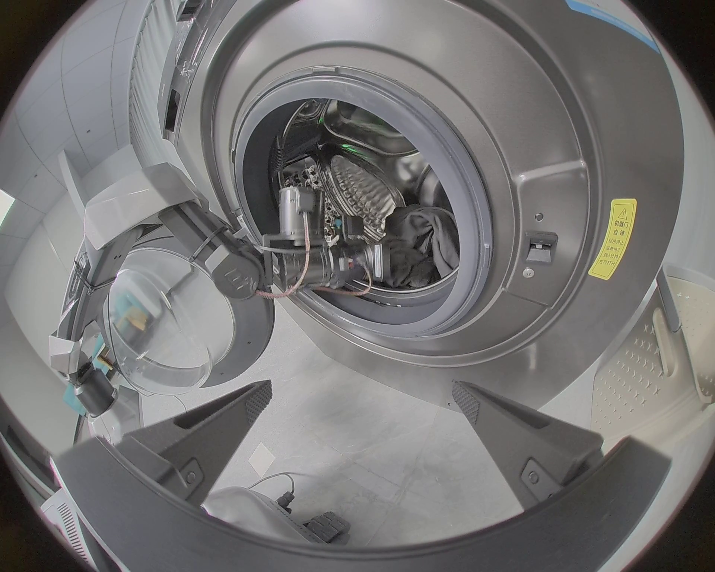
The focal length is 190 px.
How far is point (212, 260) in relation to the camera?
0.186m

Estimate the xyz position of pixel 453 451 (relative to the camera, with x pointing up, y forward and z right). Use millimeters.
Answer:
(-380, 331, 220)

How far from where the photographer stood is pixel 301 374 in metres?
0.655

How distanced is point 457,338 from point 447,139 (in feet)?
0.650

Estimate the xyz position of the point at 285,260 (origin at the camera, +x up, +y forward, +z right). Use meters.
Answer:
(0.030, 0.216, -0.083)

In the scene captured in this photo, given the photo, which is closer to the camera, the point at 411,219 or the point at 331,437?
the point at 411,219

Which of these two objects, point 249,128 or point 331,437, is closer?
point 249,128

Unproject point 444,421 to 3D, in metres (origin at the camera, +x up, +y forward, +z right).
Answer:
(-0.334, 0.392, 0.213)

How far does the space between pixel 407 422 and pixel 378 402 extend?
9.9 centimetres

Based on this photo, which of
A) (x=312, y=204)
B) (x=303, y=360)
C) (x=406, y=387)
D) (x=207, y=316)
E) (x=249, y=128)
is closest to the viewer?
(x=249, y=128)

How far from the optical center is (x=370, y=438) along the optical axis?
422mm

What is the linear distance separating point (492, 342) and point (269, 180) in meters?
0.362

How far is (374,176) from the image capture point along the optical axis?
0.414 m

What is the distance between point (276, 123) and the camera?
0.527 ft

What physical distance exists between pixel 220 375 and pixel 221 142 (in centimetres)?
48.6

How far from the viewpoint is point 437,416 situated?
0.407 metres

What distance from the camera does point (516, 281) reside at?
0.120 m

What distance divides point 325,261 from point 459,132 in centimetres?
19.2

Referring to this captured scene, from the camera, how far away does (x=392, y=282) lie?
36.2 centimetres

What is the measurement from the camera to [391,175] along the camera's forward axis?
1.266ft

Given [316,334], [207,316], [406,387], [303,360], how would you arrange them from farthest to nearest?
[303,360] > [316,334] > [406,387] > [207,316]

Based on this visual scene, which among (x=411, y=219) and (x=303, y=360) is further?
(x=303, y=360)

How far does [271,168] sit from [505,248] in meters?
0.297
